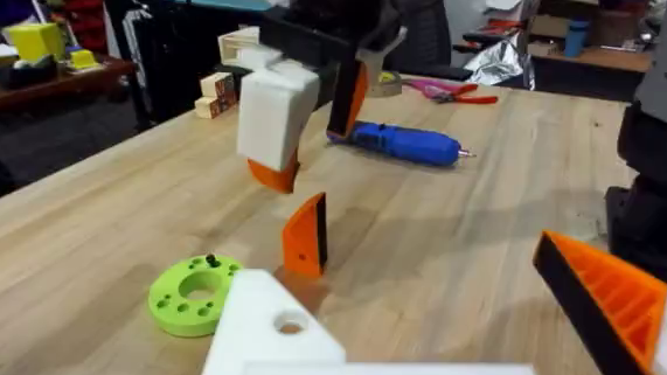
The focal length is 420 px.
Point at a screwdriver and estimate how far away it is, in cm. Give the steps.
Pixel: (424, 147)
Opposite edges: (408, 160), (413, 129)
Apparent size = √((413 − 408)² + (160 − 129)²) = 31 px
True size ≈ 4.4 cm
Distance = focal length × true size / apparent size = 420 × 4.4 / 31 = 59.6 cm
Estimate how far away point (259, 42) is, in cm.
26.3
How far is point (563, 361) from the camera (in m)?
0.337
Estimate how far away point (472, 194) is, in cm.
54.6
